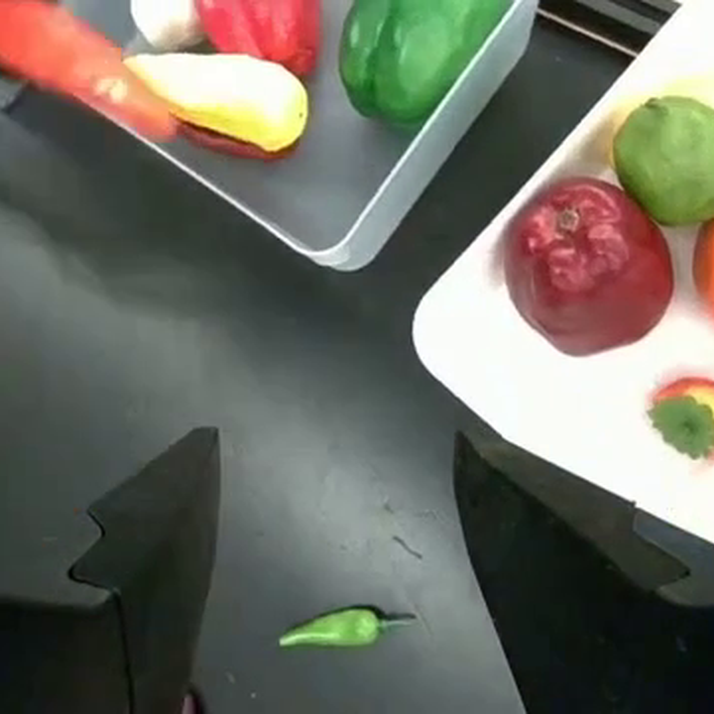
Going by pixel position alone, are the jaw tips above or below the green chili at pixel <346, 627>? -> above
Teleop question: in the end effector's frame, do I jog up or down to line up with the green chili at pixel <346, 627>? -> down
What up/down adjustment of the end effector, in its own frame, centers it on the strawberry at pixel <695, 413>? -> down by 6.3 cm
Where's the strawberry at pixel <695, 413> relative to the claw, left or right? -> right
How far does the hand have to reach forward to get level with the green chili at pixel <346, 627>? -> 16.4 cm
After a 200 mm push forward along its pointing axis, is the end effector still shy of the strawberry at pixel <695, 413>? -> no
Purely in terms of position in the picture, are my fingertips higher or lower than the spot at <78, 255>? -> lower
